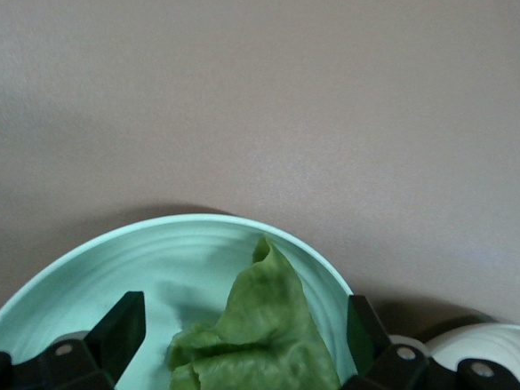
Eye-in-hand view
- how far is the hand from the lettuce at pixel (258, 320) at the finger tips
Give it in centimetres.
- 0.8 centimetres
